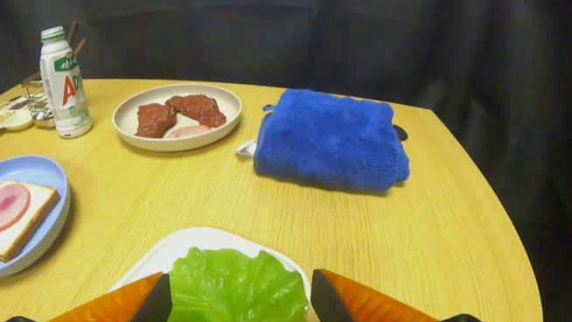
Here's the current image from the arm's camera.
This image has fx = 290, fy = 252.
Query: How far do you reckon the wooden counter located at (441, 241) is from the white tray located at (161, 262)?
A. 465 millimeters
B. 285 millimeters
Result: B
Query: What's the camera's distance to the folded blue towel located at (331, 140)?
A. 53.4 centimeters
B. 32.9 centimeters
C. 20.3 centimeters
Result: B
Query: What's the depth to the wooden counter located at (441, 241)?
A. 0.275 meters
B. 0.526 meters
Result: A
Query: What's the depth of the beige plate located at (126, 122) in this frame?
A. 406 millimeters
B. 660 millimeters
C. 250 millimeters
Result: A
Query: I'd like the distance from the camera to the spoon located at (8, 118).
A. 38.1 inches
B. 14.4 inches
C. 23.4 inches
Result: B
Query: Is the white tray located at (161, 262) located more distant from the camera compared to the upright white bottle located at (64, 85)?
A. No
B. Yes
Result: A
